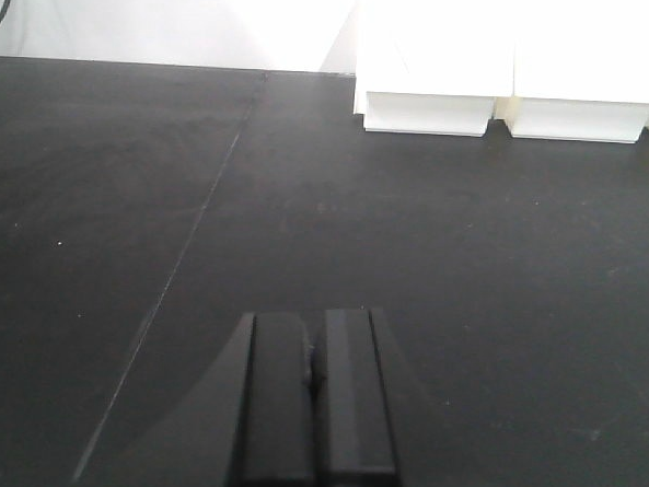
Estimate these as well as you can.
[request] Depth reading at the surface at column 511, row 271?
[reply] 39 centimetres
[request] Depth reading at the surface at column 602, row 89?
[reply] 54 centimetres
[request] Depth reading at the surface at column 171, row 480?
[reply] 7 centimetres
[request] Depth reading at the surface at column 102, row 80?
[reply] 69 centimetres
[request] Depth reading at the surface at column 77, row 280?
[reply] 37 centimetres
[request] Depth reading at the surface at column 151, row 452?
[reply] 8 centimetres
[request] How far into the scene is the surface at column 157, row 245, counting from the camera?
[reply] 40 centimetres
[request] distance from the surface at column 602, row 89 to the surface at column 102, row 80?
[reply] 59 centimetres
